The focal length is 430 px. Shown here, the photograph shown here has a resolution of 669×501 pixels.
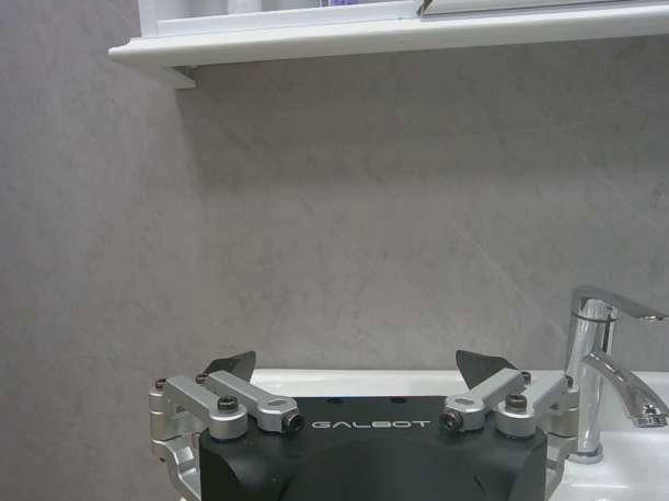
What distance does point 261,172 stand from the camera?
54.0 cm

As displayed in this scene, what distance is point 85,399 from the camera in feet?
2.038

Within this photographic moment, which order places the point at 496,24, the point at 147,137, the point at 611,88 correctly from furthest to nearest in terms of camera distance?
the point at 147,137, the point at 611,88, the point at 496,24

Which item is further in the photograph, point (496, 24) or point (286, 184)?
point (286, 184)

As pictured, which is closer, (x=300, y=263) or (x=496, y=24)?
(x=496, y=24)

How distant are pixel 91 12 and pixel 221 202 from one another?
0.927 ft

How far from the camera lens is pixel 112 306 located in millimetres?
593

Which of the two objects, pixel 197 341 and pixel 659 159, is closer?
pixel 659 159

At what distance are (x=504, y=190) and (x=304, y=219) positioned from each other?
242 millimetres

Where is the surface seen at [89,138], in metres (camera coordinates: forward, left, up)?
(0.560, 0.319, 0.146)

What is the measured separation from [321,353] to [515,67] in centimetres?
41.7

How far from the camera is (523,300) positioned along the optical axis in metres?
0.529

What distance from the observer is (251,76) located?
20.63 inches

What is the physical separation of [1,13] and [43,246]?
298 mm

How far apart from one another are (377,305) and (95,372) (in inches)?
16.37

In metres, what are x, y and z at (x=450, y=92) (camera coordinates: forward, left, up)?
(0.502, -0.134, 0.183)

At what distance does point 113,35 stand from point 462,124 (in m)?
0.442

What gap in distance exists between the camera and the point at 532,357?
0.538 metres

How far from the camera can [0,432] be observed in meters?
0.648

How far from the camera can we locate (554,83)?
1.603 ft

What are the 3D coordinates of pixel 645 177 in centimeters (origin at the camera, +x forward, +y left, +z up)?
(49.3, -35.7, 8.4)

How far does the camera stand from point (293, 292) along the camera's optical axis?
55.9 cm

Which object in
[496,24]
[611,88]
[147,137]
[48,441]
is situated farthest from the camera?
[48,441]
